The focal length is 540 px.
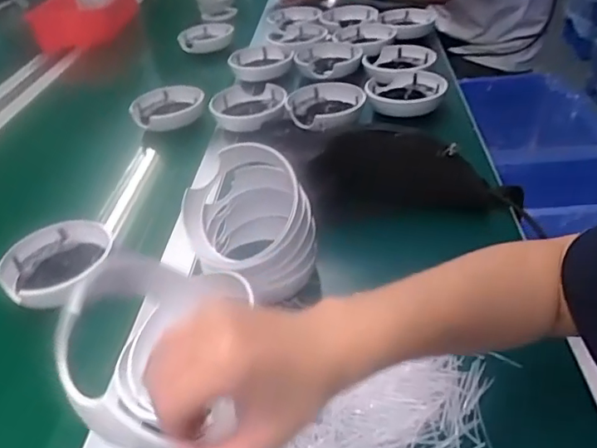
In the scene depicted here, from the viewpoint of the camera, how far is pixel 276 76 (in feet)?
3.077

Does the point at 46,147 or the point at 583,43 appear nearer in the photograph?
the point at 46,147

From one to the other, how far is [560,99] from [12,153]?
5.091 ft

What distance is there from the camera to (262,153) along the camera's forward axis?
0.511 meters

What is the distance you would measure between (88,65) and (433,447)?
1.494 m

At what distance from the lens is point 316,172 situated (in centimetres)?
60.6

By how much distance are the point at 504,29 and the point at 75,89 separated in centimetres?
120.8

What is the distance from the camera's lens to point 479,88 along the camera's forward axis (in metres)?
1.229

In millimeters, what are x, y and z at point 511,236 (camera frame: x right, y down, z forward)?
(248, 15, 636)

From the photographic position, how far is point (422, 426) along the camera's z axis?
40.2 centimetres

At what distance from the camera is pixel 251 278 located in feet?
1.626

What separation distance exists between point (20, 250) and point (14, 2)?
1.576 meters

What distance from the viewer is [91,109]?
1.671 m

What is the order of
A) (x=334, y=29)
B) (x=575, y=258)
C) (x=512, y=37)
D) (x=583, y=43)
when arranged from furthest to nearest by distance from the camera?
(x=583, y=43), (x=512, y=37), (x=334, y=29), (x=575, y=258)

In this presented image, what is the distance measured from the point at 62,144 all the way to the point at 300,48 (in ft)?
3.515

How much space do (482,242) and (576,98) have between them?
0.670 m

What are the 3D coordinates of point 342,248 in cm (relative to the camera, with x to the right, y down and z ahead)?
(5.2, 2.9, 64.1)

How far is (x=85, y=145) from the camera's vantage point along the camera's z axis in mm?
1763

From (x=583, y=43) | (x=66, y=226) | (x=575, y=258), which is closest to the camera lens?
(x=575, y=258)

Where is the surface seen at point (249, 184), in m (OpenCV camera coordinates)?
(-0.051, -0.041, 0.557)

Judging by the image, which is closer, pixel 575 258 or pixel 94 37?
pixel 575 258

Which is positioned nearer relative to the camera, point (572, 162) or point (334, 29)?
point (572, 162)

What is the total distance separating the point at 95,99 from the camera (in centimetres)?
164.4
